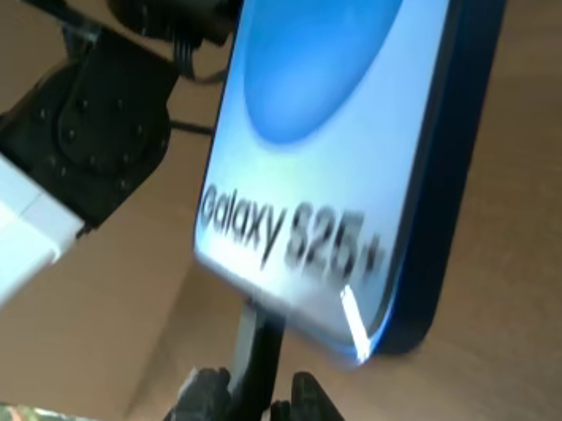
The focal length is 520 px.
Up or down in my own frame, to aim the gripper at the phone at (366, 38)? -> Move up.
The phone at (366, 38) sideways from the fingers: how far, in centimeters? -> Roughly 1.6 centimeters right for the phone at (366, 38).
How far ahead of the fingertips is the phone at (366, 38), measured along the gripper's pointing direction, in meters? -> Around 0.007 meters to go.
